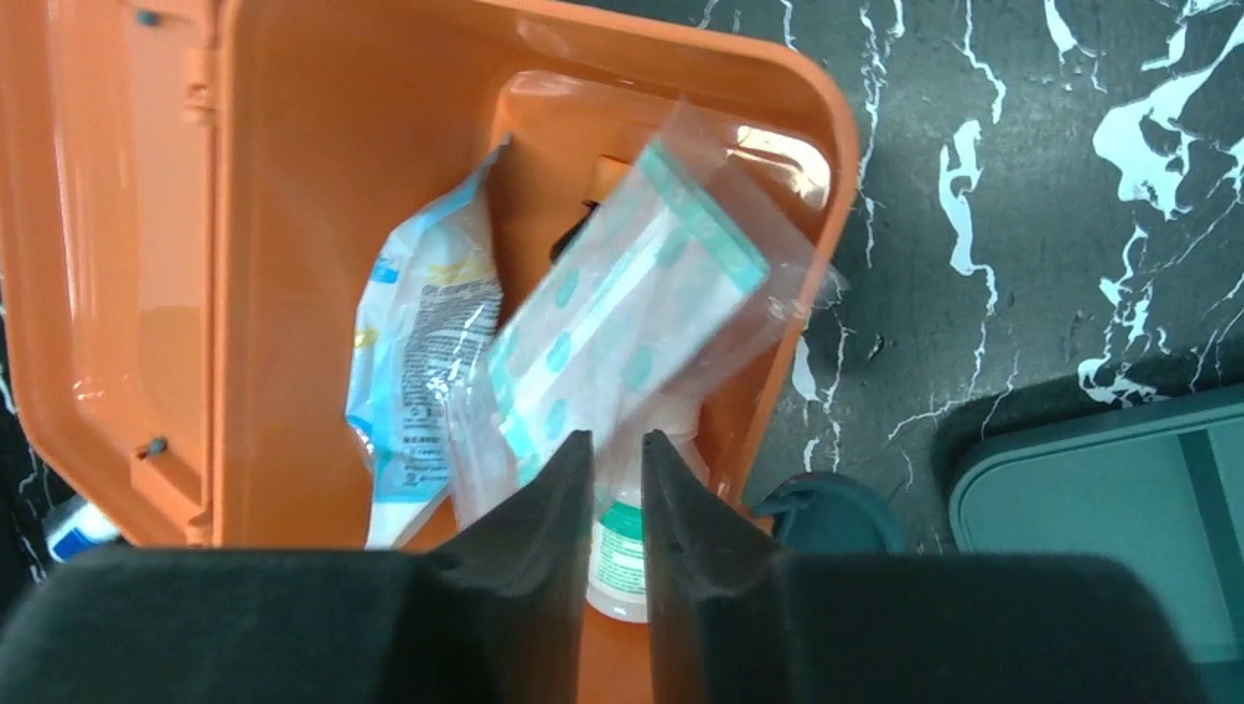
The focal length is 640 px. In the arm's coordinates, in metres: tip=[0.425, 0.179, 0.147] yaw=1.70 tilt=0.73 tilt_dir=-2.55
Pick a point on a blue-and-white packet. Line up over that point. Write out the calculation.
Blue-and-white packet: at (417, 354)
Where the gripper would land: (663, 397)
Error right in the picture ≈ -0.109 m
Error up in the picture ≈ -0.002 m
Picture right, in the arm's axes = (cos(yaw), sin(yaw)) = (cos(1.70), sin(1.70)) = (-0.129, 0.992)
Picture up, in the arm's axes = (-sin(yaw), cos(yaw)) = (-0.992, -0.129)
Move = error right · picture right + error up · picture up = -0.109 · (-0.129, 0.992) + (-0.002) · (-0.992, -0.129) = (0.016, -0.108) m
New position = tip + move = (0.425, 0.179) + (0.016, -0.108) = (0.441, 0.071) m
Distance to move = √(0.016² + (-0.108)²) = 0.109 m
Lined up to begin with (within 0.02 m)? 0.109 ≥ 0.02, so no
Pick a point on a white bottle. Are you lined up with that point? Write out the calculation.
White bottle: at (622, 550)
Where the gripper would land: (663, 397)
Error right in the picture ≈ -0.028 m
Error up in the picture ≈ -0.077 m
Picture right, in the arm's axes = (cos(yaw), sin(yaw)) = (cos(1.70), sin(1.70)) = (-0.129, 0.992)
Picture up, in the arm's axes = (-sin(yaw), cos(yaw)) = (-0.992, -0.129)
Move = error right · picture right + error up · picture up = -0.028 · (-0.129, 0.992) + (-0.077) · (-0.992, -0.129) = (0.080, -0.018) m
New position = tip + move = (0.425, 0.179) + (0.080, -0.018) = (0.505, 0.161) m
Distance to move = √(0.080² + (-0.018)²) = 0.082 m
Lined up (within 0.02 m)? 0.082 ≥ 0.02, so no
